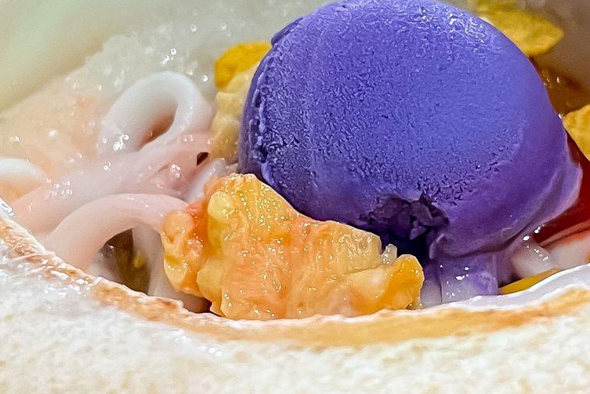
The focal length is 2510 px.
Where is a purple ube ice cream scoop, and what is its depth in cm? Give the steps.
Position in the image: (409, 129)
Edges: (256, 71), (573, 192)
Size in pixels = sqrt((573 - 256)^2 + (192 - 71)^2) = 339 px
Actual size ≈ 4.5 cm
Distance from the camera = focal length * actual size / size in pixels = 2510 * 4.5 / 339 = 33.3 cm
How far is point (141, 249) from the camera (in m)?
0.35
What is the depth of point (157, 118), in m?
0.37
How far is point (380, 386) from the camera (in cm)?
28.0
